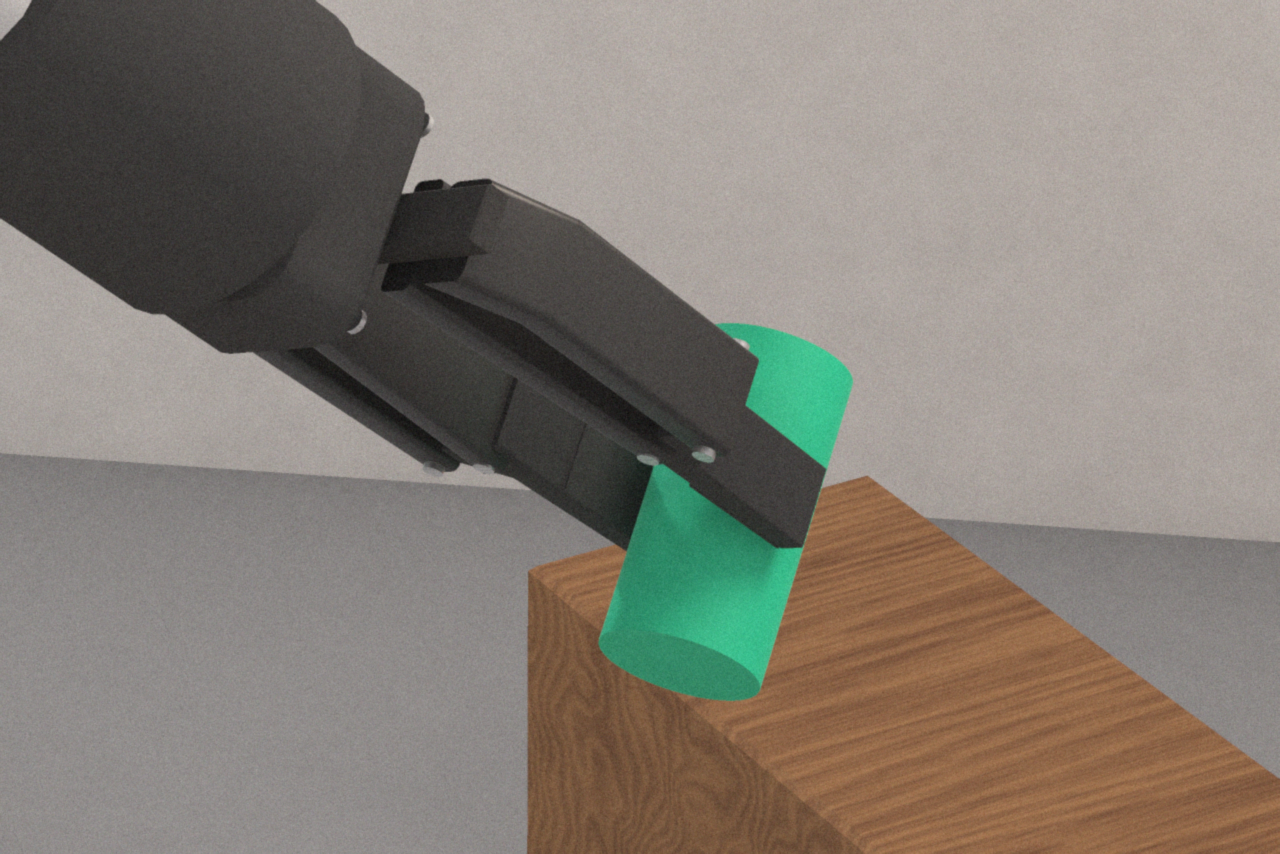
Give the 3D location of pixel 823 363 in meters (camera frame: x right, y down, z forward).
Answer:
(0.038, -0.013, 1.095)

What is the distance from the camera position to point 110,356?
3.362 m

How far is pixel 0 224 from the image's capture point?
3.330m

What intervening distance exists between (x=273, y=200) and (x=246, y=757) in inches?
83.32

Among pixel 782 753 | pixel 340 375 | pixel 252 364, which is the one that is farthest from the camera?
pixel 252 364

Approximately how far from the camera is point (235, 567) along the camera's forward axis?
3.271 metres

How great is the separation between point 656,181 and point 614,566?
20.80 inches

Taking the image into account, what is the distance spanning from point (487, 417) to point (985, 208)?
7.155 feet

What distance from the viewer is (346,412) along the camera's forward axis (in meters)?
1.077

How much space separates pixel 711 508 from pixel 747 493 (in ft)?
0.055

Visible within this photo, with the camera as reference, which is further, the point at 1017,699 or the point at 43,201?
the point at 1017,699

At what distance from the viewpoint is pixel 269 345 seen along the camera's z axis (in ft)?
3.296

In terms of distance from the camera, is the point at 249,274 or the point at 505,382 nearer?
the point at 249,274

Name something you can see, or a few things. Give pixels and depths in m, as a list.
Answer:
- cylinder (710,563): 1.075 m

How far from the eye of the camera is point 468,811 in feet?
9.894

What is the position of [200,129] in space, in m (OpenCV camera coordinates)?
(-0.080, -0.054, 0.956)

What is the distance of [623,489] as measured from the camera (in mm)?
1100

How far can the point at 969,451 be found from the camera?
3.316m
